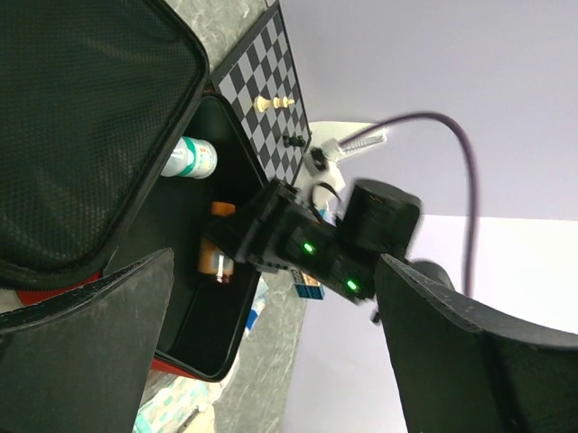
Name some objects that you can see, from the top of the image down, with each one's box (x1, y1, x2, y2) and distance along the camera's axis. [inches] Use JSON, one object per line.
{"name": "black mesh case", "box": [0, 0, 209, 290], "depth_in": 9.4}
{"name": "chessboard", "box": [210, 2, 311, 184], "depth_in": 23.4}
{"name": "black tray", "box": [105, 94, 266, 381], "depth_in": 16.9}
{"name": "white chess piece", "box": [254, 96, 294, 113], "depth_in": 22.7}
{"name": "white bottle", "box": [161, 137, 218, 179], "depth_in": 15.1}

